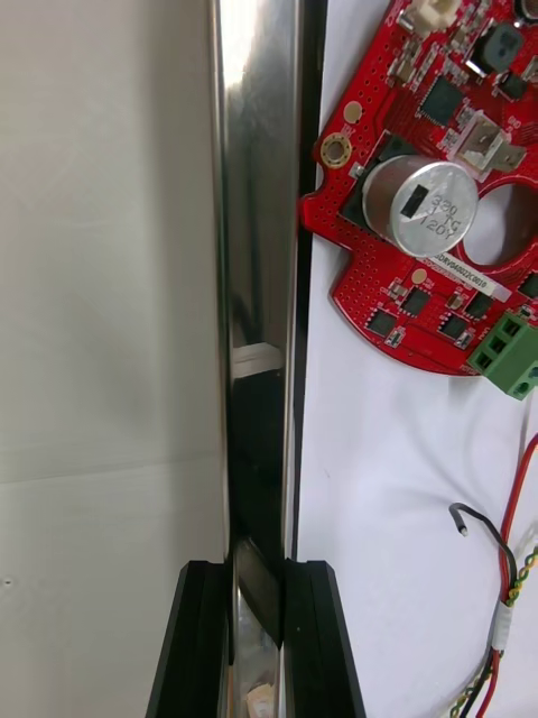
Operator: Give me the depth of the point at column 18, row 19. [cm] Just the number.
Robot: 8.3
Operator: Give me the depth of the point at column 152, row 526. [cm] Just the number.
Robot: 13.4
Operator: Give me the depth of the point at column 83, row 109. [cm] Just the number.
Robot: 9.0
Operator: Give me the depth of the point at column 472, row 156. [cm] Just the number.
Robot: 10.7
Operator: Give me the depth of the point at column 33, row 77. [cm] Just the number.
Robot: 8.6
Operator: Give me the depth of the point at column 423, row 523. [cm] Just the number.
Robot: 15.5
